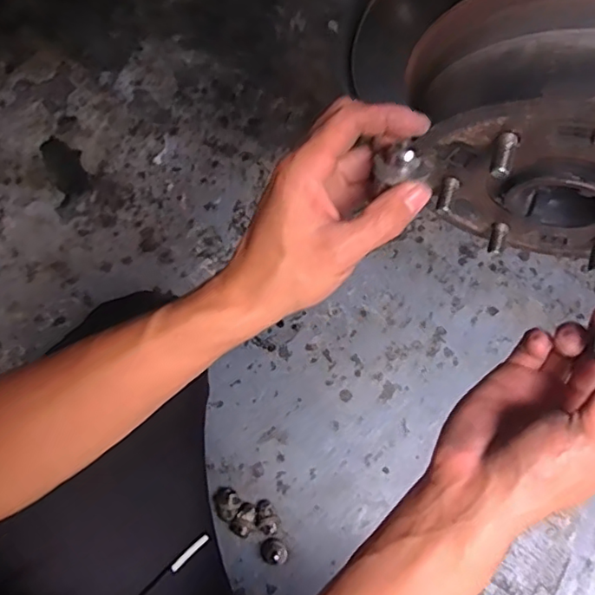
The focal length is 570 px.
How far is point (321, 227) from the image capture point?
0.281m

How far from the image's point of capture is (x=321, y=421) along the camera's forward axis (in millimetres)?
721

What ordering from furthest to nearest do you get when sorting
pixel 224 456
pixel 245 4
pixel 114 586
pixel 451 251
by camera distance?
pixel 245 4 → pixel 451 251 → pixel 224 456 → pixel 114 586

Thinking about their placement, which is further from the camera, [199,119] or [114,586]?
[199,119]

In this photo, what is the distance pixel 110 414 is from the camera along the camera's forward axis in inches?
12.50

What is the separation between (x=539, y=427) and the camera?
0.923 feet

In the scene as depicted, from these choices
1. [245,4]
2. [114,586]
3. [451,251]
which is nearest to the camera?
[114,586]

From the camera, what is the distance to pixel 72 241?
2.535ft

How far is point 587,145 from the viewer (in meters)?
0.309

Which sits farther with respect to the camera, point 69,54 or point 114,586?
point 69,54

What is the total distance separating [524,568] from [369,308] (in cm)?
36.4

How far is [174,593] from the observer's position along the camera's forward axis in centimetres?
41.4

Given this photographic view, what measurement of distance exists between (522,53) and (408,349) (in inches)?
19.36

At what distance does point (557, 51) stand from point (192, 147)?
0.597 metres

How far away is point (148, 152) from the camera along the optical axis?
2.657 ft

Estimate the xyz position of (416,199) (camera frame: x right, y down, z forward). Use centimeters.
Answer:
(5.9, -4.8, 28.1)

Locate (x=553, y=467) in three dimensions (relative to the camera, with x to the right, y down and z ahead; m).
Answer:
(0.123, 0.082, 0.273)

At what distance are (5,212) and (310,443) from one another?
0.513 m

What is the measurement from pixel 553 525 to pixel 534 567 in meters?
0.055

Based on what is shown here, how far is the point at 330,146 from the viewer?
0.285 metres

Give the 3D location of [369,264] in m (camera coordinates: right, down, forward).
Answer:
(0.098, -0.046, 0.783)

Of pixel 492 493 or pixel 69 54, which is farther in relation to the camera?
pixel 69 54

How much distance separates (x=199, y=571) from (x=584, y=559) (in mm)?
503
